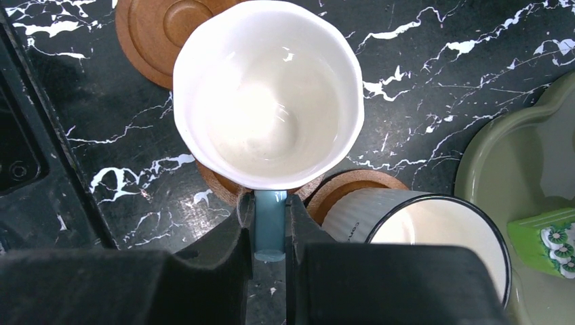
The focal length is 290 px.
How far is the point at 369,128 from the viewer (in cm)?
25.8

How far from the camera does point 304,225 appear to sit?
0.099 m

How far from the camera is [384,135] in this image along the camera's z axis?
0.850 ft

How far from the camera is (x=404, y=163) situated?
26.1cm

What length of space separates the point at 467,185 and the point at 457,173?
0.015m

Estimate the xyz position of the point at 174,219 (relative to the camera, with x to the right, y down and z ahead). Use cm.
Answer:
(-9.2, 4.4, 23.7)

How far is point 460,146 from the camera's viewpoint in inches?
10.56

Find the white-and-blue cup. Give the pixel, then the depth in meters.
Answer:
[268, 95], 0.147 meters

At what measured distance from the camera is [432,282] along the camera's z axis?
0.031 m

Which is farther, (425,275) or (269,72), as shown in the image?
(269,72)

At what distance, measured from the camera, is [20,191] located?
0.735ft

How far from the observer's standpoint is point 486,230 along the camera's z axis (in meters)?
0.158

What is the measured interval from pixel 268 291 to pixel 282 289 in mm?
12

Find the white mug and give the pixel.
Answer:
(434,237)

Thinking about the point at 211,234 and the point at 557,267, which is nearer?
the point at 211,234

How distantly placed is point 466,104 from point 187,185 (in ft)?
0.848

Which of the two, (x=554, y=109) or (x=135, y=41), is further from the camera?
(x=554, y=109)

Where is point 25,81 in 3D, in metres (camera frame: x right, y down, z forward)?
(-0.203, -0.065, 0.225)

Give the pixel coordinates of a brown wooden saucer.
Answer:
(220, 184)

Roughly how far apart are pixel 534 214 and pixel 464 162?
8.9 cm
